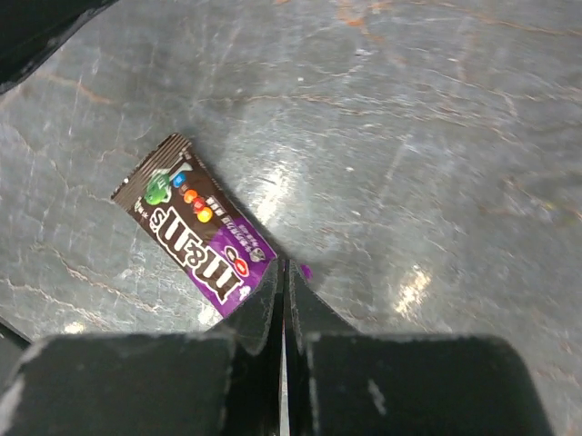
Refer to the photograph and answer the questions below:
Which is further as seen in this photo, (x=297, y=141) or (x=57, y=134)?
(x=57, y=134)

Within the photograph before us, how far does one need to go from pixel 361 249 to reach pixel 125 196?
151 millimetres

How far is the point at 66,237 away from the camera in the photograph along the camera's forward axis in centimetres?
25.2

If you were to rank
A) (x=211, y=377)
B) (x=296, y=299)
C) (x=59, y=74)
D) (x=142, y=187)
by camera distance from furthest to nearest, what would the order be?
(x=59, y=74), (x=142, y=187), (x=296, y=299), (x=211, y=377)

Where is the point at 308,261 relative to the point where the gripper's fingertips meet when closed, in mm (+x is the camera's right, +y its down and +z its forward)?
(14, 5, 66)

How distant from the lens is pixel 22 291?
26.1 cm

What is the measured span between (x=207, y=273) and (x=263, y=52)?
141mm

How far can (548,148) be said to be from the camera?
187 millimetres

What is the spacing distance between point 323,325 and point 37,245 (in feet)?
0.855

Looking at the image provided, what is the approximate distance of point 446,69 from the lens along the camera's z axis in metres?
0.198

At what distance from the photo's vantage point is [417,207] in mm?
202

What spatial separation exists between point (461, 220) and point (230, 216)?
5.13 inches

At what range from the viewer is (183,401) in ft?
0.098

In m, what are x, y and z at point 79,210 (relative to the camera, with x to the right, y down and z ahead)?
(-0.148, -0.006, 0.250)

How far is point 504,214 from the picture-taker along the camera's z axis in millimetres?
192

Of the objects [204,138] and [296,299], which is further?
[204,138]

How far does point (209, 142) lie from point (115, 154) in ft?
0.229

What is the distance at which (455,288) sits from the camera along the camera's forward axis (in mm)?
198

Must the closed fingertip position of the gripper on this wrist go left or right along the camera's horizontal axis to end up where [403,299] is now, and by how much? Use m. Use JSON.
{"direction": "right", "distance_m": 0.067}

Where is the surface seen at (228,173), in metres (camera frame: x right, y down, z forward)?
(-0.038, -0.029, 0.226)

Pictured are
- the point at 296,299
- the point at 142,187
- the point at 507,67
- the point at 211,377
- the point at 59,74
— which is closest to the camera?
the point at 211,377

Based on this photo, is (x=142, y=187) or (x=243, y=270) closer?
(x=243, y=270)

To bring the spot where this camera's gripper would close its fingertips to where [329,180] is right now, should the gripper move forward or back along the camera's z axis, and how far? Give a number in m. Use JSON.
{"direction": "forward", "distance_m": 0.063}

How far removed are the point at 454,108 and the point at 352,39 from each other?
7.2cm

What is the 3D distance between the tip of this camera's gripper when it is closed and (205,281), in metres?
0.082

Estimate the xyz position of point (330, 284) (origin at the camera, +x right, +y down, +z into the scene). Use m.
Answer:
(0.025, 0.039, 0.213)

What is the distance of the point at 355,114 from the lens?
209mm
